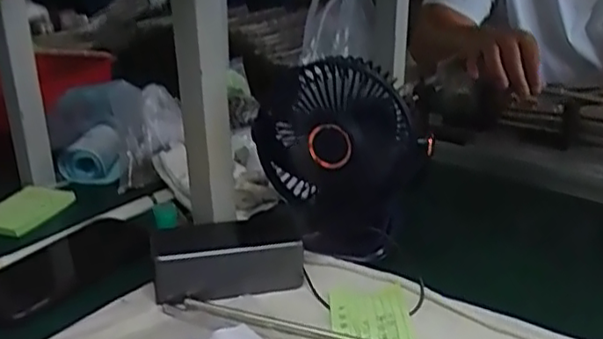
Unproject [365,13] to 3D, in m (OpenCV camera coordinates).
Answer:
(0.080, -0.196, 0.803)

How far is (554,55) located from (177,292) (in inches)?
38.34

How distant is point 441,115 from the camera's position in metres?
0.945

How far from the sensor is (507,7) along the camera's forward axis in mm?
1247

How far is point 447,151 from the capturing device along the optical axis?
2.636ft

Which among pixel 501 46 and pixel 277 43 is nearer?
pixel 501 46

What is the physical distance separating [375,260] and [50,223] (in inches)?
14.48

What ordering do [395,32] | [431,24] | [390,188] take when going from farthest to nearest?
1. [431,24]
2. [395,32]
3. [390,188]

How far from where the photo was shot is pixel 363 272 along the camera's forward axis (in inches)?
23.58

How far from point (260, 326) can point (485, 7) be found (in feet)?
3.015

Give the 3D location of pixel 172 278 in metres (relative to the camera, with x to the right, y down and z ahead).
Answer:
(-0.110, 0.094, 0.548)

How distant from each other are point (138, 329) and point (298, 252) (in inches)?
5.96

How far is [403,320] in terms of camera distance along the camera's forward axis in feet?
1.757

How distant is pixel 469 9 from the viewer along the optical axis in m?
1.212

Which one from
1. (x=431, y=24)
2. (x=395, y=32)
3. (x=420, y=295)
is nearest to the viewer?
(x=420, y=295)

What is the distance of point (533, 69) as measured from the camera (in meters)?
0.882

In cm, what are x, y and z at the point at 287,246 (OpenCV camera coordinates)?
(-1.2, 6.8, 56.9)

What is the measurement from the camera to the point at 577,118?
83.1 centimetres

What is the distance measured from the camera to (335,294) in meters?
0.568

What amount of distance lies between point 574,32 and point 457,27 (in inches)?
10.57

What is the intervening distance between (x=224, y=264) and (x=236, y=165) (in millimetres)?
254

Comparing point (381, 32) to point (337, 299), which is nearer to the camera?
point (337, 299)

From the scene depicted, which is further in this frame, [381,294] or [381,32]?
[381,32]
